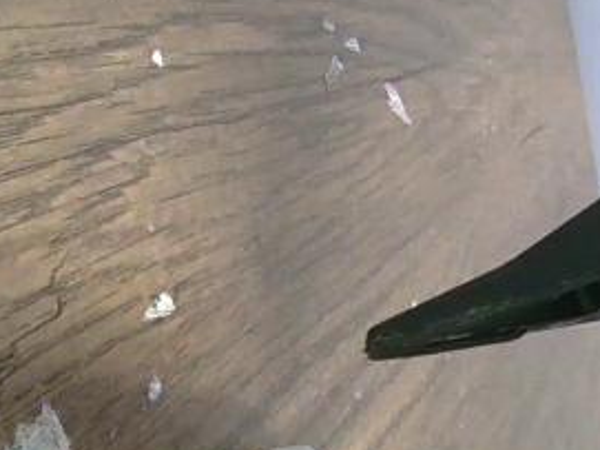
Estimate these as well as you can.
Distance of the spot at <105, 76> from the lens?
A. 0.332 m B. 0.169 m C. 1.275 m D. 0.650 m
B

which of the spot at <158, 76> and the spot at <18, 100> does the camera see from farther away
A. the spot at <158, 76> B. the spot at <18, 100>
A

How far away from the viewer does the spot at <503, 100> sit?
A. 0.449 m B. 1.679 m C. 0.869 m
A

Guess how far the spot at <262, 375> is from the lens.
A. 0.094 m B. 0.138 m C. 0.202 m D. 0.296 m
C

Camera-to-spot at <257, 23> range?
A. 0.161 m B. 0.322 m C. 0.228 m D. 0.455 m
C

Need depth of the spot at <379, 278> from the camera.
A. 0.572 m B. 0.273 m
B

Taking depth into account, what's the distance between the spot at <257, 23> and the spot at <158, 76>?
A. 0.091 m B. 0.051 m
B

